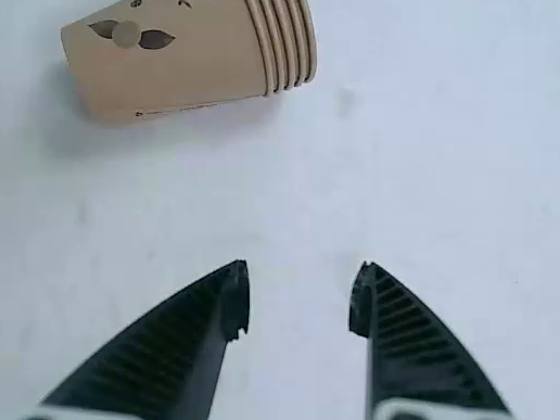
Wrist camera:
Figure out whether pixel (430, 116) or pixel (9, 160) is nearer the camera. pixel (9, 160)
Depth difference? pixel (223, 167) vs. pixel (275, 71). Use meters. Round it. 0.05
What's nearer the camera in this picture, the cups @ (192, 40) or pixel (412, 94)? cups @ (192, 40)
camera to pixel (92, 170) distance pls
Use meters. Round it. 0.26
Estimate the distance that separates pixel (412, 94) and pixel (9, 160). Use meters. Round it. 0.23
